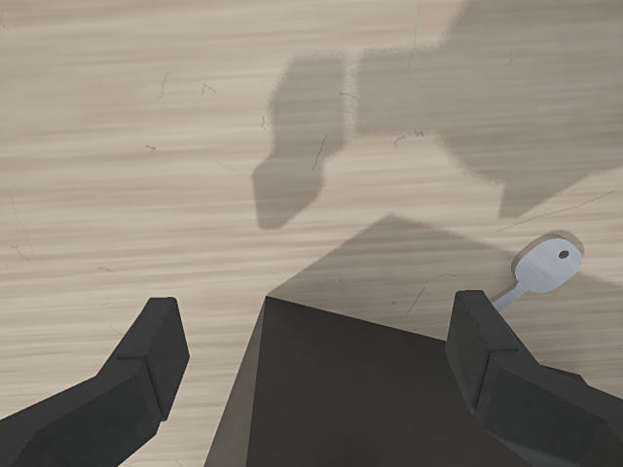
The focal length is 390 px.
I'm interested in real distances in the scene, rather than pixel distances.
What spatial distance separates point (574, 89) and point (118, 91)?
146 mm

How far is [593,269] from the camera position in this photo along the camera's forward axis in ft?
0.53

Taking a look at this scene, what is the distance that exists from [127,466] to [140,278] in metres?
0.14

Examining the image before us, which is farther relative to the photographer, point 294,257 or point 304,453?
point 294,257

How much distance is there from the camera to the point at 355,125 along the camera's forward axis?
129 mm

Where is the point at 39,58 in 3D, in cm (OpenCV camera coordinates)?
(-8.2, -5.3, 11.6)

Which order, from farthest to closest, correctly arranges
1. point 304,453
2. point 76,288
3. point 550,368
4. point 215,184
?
point 550,368 > point 76,288 > point 215,184 > point 304,453

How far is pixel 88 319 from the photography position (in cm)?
16.6

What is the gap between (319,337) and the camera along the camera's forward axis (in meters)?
0.15

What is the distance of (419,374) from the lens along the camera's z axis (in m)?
0.15

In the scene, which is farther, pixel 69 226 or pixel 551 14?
pixel 69 226

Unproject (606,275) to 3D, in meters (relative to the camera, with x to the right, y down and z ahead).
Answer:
(0.124, 0.018, 0.163)

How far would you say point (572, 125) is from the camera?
0.13 meters

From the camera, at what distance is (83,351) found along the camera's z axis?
17.5cm

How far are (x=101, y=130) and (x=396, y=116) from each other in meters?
0.10

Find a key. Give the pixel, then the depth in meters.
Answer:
[540,268], 0.156 meters

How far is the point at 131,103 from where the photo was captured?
4.86 inches

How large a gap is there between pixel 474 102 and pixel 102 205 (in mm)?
134
